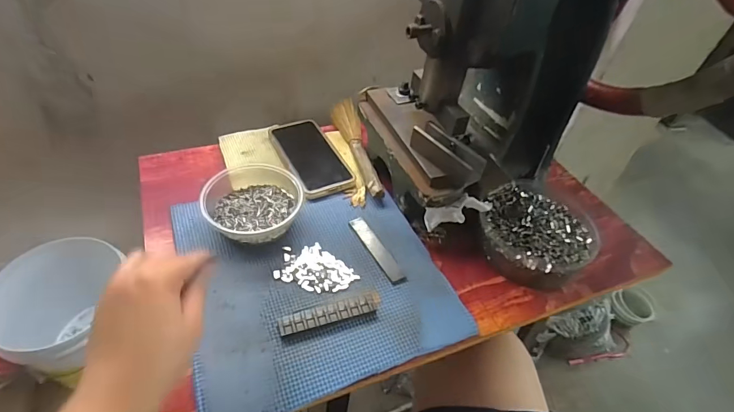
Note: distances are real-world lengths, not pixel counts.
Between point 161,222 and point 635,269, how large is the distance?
0.59 metres

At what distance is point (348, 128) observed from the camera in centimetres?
64.1

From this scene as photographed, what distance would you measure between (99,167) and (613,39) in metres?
1.00

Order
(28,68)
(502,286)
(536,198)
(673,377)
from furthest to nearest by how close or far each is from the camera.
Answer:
(673,377)
(28,68)
(536,198)
(502,286)

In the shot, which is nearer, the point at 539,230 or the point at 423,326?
the point at 423,326

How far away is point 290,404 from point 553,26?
0.47 metres

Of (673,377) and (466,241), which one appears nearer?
(466,241)

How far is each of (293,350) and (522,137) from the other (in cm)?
39.6

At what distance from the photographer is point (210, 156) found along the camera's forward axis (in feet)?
1.92

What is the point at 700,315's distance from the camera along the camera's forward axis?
1.61 m

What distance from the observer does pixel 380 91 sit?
59.5 cm

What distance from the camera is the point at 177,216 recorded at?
486 millimetres

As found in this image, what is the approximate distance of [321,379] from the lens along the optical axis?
377 millimetres

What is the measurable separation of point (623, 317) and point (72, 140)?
5.193 ft

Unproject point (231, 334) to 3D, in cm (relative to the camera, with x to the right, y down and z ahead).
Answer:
(-13.3, 12.6, 39.4)

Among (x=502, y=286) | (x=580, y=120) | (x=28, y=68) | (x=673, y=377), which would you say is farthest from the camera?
(x=673, y=377)

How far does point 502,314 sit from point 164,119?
0.65 meters

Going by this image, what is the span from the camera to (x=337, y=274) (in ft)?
1.48

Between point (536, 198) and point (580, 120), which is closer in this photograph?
point (536, 198)

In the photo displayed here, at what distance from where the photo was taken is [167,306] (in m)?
0.27

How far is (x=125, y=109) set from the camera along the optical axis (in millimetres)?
700

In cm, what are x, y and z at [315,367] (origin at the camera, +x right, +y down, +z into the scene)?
(-4.9, 15.3, 38.4)

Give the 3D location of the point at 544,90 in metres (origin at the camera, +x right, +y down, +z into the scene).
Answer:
(0.219, -0.143, 0.513)
